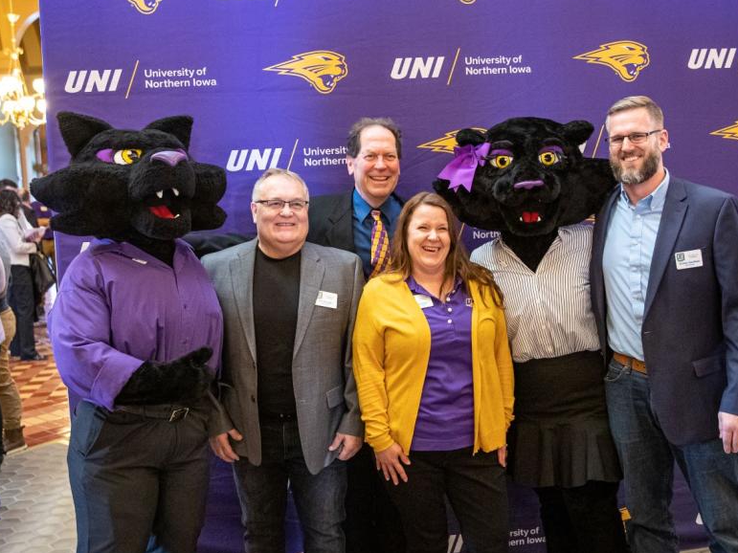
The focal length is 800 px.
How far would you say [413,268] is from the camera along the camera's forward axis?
2.53 m

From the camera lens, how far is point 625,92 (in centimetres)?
322

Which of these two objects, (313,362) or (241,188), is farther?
(241,188)

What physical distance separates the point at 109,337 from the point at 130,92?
1090 millimetres

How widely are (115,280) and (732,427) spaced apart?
1.85 m

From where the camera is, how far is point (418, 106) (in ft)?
10.4

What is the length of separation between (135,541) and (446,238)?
1287mm

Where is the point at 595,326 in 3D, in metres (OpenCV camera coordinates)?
(0.74, 0.16, 2.59)

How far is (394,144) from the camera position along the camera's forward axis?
2.76 m

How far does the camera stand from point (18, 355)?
25.4 ft

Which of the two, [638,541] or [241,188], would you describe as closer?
[638,541]

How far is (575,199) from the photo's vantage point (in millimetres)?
2642

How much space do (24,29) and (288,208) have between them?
704 inches

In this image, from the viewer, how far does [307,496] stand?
2.67m

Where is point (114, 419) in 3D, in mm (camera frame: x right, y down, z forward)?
(-726, 408, 2305)

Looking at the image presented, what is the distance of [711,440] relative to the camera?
2.44m

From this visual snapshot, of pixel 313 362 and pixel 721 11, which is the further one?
pixel 721 11

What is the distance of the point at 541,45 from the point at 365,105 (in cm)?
76

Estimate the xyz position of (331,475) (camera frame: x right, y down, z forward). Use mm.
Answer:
(-122, 655, 2648)

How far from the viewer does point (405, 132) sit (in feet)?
10.4

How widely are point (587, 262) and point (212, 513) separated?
175 cm
